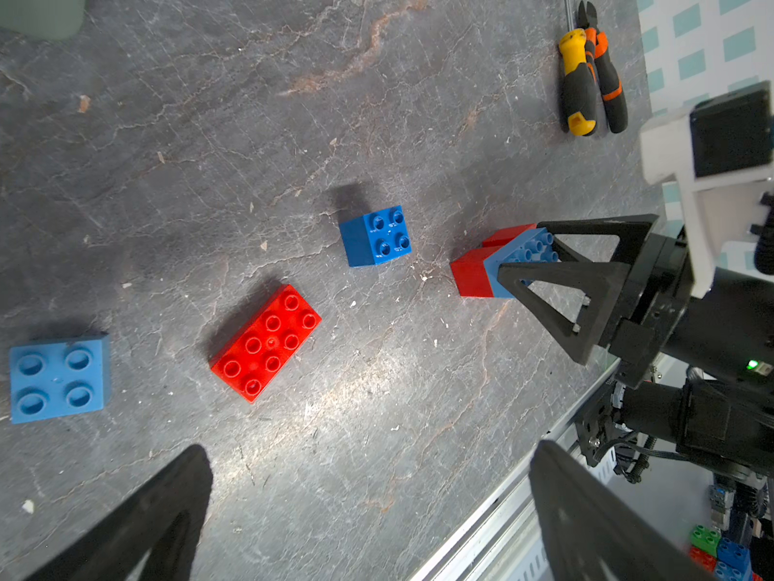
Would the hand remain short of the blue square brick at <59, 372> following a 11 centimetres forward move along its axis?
no
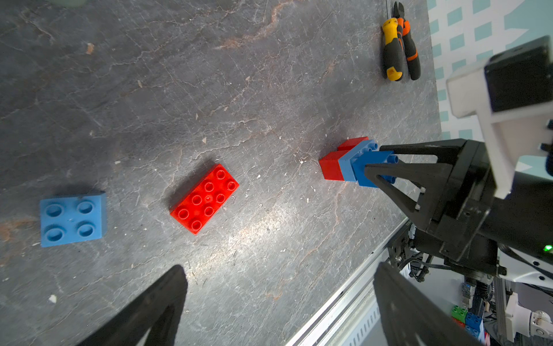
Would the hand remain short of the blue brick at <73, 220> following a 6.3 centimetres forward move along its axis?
no
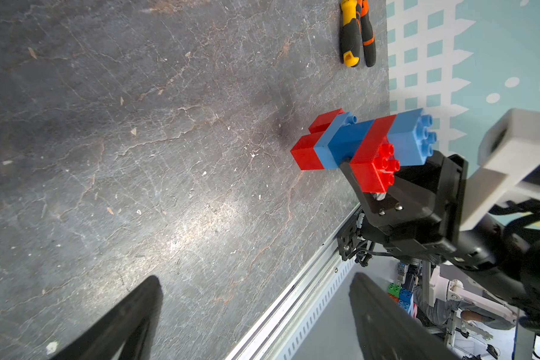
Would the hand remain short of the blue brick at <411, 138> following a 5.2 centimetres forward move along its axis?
yes
